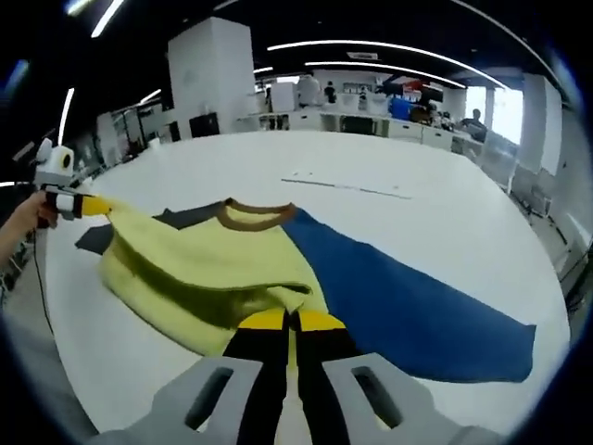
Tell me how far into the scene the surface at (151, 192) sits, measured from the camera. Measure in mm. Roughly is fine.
about 464 millimeters
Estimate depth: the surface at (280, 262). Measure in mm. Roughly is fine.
about 234 millimeters
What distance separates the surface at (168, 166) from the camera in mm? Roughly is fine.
about 665 millimeters
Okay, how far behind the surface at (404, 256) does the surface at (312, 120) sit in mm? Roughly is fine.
about 1826 millimeters
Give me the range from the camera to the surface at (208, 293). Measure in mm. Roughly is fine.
about 167 millimeters
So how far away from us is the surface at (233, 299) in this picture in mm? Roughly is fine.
about 157 millimeters
